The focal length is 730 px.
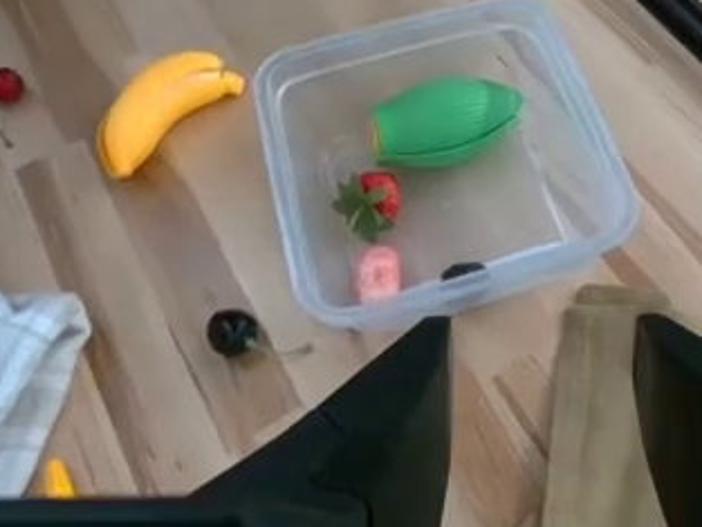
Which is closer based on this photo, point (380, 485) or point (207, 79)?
point (380, 485)

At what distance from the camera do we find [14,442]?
398 mm

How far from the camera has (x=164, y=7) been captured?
0.53 m

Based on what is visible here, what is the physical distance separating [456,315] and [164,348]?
15.7 centimetres

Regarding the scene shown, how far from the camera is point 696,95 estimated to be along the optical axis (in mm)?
425

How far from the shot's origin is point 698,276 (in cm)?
37.6

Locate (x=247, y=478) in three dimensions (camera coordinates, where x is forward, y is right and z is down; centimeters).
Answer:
(6.5, -0.8, 1.8)

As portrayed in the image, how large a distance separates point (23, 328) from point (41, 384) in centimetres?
3.2

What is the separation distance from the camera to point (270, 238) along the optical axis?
1.423ft

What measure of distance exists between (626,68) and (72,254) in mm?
355

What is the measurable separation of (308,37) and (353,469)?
466mm

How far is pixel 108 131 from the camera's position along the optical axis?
458 mm

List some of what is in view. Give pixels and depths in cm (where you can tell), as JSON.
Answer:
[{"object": "dark berry", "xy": [463, 270]}, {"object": "red strawberry", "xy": [375, 200], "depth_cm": 39.6}]

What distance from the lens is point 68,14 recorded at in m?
0.54

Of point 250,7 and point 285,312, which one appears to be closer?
point 285,312

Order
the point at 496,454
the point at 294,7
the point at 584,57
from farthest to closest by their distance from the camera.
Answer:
the point at 294,7 → the point at 584,57 → the point at 496,454

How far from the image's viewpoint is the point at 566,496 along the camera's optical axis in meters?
0.34

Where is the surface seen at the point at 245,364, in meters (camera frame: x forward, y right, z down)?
(0.404, -0.053, 0.053)
